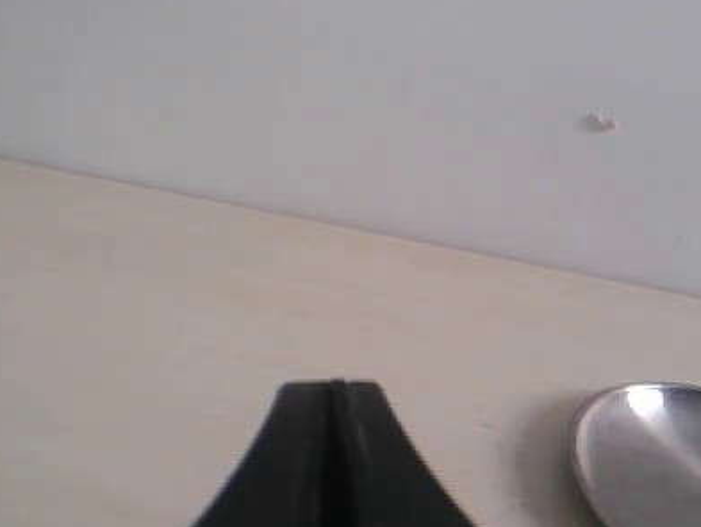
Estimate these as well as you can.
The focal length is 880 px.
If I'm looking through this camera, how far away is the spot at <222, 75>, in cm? 66.3 cm
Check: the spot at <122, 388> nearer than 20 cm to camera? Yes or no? No
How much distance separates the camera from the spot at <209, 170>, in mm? 704 mm
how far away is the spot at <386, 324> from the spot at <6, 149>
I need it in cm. 35.5 cm
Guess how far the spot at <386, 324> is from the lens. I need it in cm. 59.1 cm
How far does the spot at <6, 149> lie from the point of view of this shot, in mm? 712 mm
